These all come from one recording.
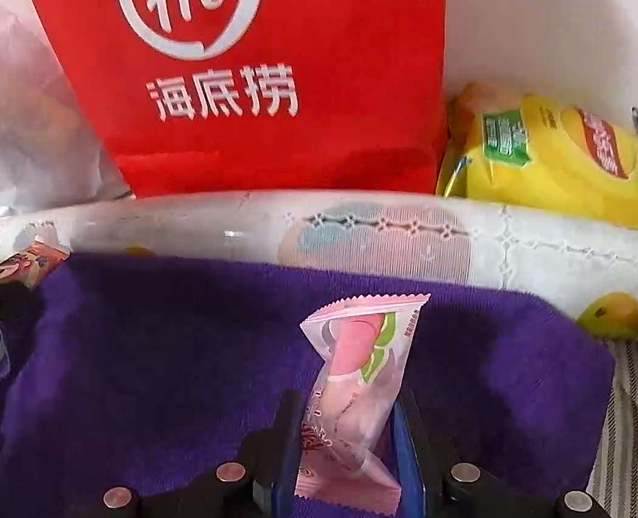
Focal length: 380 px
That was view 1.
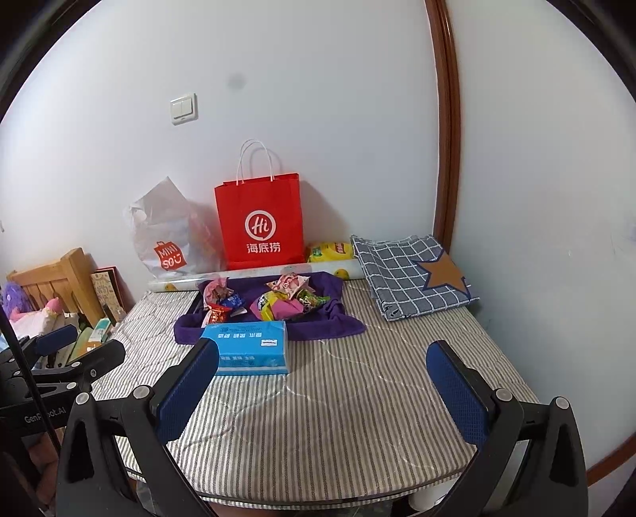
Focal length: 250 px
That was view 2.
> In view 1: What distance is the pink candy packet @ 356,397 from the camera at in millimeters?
101 mm
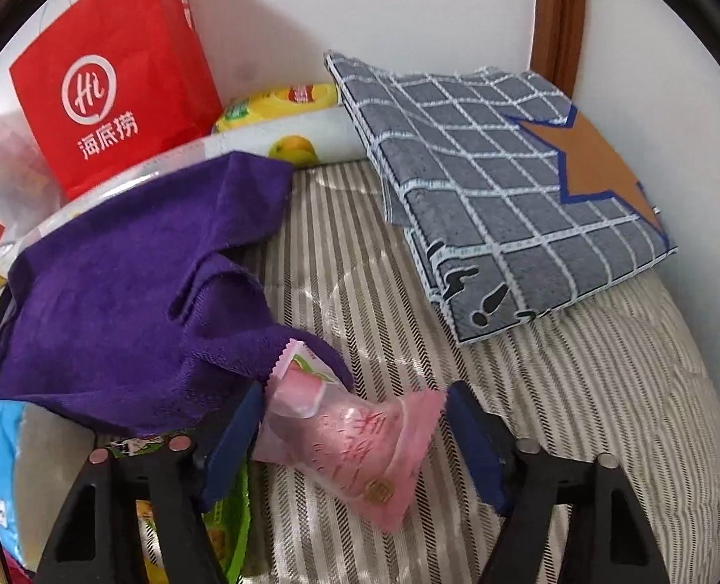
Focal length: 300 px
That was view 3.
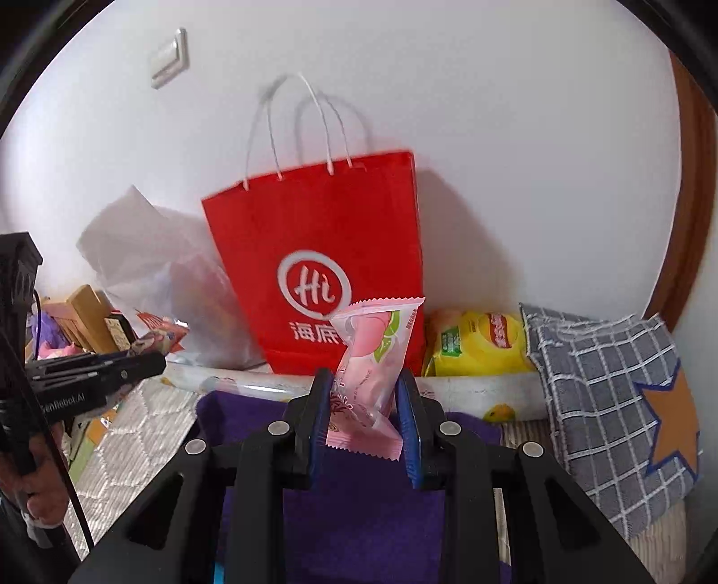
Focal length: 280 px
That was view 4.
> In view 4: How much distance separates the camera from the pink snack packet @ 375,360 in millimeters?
114 mm
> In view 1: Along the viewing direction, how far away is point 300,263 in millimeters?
163 mm
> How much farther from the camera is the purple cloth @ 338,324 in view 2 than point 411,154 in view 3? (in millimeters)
302 mm
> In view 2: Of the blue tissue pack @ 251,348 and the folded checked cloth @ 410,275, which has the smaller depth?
the blue tissue pack
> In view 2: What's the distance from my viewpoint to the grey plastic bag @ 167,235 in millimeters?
564 mm
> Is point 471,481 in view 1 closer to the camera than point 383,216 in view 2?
yes
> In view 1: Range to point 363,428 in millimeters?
95 mm
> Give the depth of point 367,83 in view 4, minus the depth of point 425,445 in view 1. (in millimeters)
160 mm
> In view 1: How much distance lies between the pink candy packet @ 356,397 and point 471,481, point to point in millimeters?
43 mm
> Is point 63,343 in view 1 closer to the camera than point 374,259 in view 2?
yes
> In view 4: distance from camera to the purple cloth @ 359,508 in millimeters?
221 mm
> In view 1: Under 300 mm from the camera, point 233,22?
yes
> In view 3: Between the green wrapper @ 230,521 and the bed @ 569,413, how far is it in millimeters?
155 mm
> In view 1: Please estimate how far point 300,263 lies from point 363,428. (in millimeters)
84 mm
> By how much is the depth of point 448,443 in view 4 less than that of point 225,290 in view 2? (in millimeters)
504 mm
